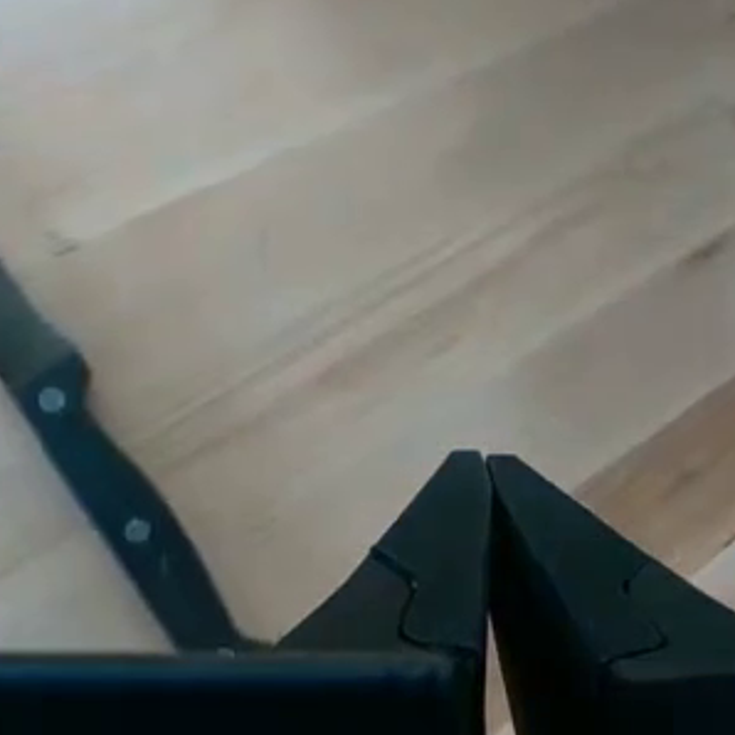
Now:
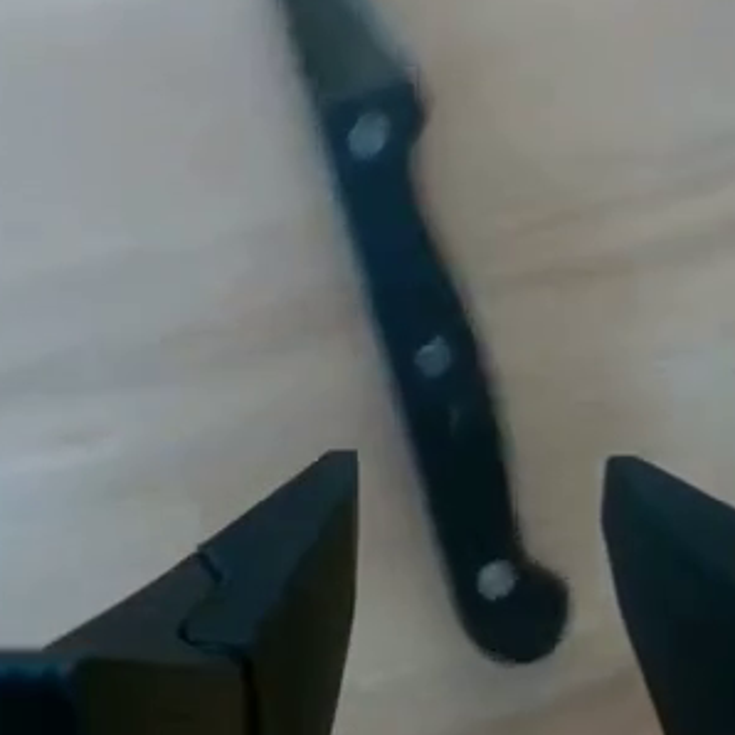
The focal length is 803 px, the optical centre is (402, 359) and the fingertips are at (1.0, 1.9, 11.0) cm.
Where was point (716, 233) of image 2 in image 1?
[304, 389]
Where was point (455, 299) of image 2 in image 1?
[147, 486]
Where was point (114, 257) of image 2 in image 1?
out of view
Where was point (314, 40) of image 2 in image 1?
out of view
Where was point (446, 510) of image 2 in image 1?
[177, 632]
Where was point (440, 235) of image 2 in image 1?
[123, 449]
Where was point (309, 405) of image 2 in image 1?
[59, 594]
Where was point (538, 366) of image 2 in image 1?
[212, 511]
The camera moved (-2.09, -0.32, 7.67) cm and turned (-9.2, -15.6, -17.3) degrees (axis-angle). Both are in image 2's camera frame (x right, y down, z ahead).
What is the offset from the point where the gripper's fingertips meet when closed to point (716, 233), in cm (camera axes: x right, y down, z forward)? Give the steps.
In image 1: (304, 389)
Lens distortion: small
With the camera's turn undone = (304, 389) rotated by (9.2, 15.6, 17.3) degrees = (536, 263)
Disparity in x = 536 - 716 = -180 px
Pixels from centre = 536 - 402 = 134 px
Depth = (focal length * move right - pixels from centre * move ahead) / disparity = (803 * (-2.09) - 134 * 7.67) / (-180) = (-1678.27 - 1027.78) / (-180) = -2706.05 / (-180) = 15.0 cm
Right of the camera = (x - centre x) * depth / focal length = (716 - 402) * 15.0 / 803 = 5.9 cm
Down from the camera = (y - centre y) * depth / focal length = (233 - 359) * 15.0 / 803 = -2.4 cm
Offset = (right, down, depth) - fingertips = (5.9, -2.4, 15.0) - (1.0, 1.9, 11.0) = (4.9, -4.3, 4.0) cm
Would closing now pinch that exact spot? no
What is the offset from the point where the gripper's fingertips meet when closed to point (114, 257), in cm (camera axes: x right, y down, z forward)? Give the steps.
In image 1: out of view, so can't triangulate
Estimated depth ≈ 14.3 cm
Right of the camera = (x - centre x) * depth / focal length = (114 - 402) * 14.3 / 803 = -5.1 cm
Down from the camera = (y - centre y) * depth / focal length = (257 - 359) * 14.3 / 803 = -1.8 cm
Offset = (right, down, depth) - fingertips = (-5.1, -1.8, 14.3) - (1.0, 1.9, 11.0) = (-6.1, -3.7, 3.3) cm
Would closing now pinch that exact spot? no
